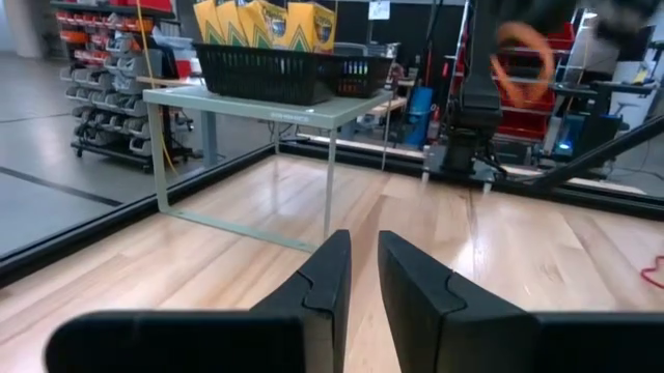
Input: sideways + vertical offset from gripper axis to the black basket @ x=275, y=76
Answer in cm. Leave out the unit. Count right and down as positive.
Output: -7.3, -4.7
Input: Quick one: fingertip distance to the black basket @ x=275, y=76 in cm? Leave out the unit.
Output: 28.8
